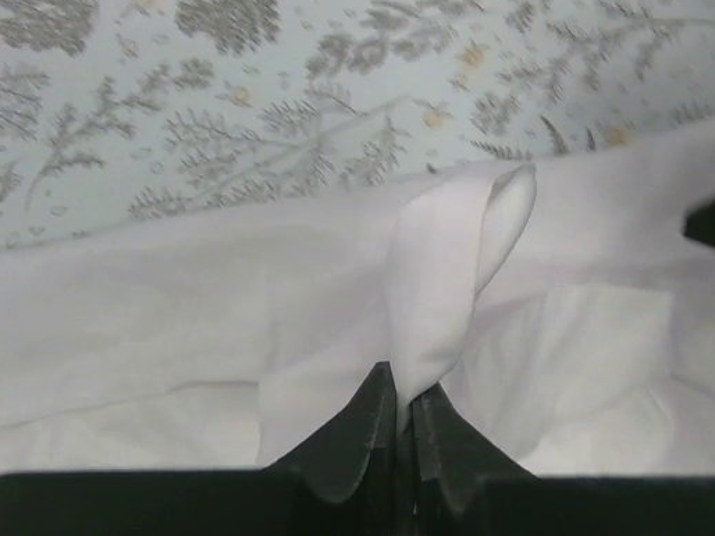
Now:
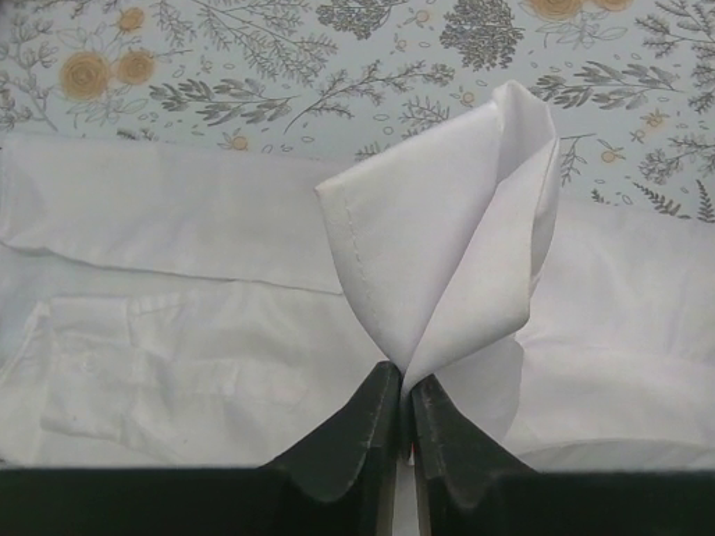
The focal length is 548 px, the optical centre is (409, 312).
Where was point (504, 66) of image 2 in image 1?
[271, 38]
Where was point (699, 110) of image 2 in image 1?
[520, 28]
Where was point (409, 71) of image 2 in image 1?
[154, 81]
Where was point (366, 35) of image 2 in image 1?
[79, 47]
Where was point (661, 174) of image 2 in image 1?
[498, 122]
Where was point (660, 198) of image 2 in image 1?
[505, 151]
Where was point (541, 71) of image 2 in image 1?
[319, 32]
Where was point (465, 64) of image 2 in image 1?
[221, 51]
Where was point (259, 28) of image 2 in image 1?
out of view
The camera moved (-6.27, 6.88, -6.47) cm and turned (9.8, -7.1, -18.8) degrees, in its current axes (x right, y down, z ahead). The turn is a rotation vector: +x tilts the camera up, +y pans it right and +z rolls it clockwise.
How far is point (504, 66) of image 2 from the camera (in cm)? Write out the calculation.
Same point in image 1: (271, 38)
Lens distortion: small
Without the rotation = (271, 38) rotated by (-9.8, 7.1, 18.8) degrees = (420, 132)
Disparity in x = 420 - 504 = -84 px
Pixels from centre = 420 - 409 = 11 px
Depth = (focal length * move right - pixels from centre * move ahead) / disparity = (548 * (-6.27) - 11 * (-6.47)) / (-84) = (-3435.96 - (-71.17)) / (-84) = -3364.79 / (-84) = 40.1 cm
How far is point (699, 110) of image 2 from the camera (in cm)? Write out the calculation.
Same point in image 1: (520, 28)
Lens distortion: small
Without the rotation = (520, 28) rotated by (-9.8, 7.1, 18.8) degrees = (652, 187)
Disparity in y = 187 - 110 = 77 px
Pixels from centre = 187 - 312 = -125 px
Depth = (focal length * move down - pixels from centre * move ahead) / disparity = (548 * 6.88 - (-125) * (-6.47)) / 77 = (3770.24 - 808.75) / 77 = 2961.49 / 77 = 38.5 cm
